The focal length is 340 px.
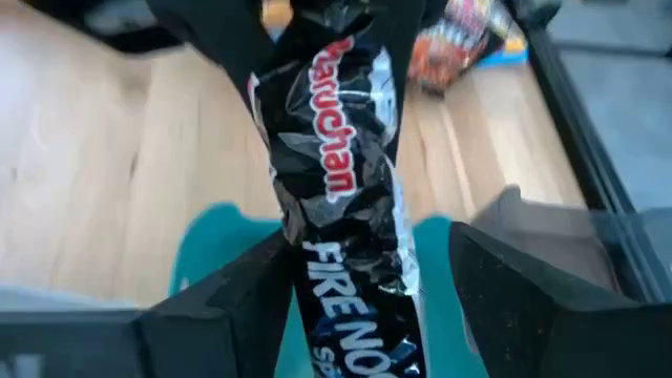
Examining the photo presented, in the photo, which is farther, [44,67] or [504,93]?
[504,93]

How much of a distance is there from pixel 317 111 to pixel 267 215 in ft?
0.742

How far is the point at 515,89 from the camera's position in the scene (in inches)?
17.34

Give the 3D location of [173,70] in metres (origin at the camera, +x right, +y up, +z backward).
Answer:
(-0.166, 0.121, -0.347)

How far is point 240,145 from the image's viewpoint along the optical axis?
32.8 cm

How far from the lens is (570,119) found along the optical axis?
0.416m

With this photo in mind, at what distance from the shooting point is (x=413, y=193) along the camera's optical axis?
0.345 m

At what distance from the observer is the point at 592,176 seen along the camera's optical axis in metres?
0.385

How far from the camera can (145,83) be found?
33.4cm

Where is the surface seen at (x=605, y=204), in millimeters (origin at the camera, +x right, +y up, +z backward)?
(298, -17, -372)

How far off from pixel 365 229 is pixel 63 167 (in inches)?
12.25

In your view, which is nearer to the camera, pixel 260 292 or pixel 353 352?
pixel 260 292

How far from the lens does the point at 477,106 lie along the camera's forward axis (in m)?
0.415

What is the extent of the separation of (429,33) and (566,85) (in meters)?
0.212

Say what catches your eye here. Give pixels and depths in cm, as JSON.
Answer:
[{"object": "black Maruchan packet", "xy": [341, 179], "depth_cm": 8.6}]

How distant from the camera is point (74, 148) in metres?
0.293

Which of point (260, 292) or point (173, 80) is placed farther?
point (173, 80)

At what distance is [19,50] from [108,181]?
0.549ft
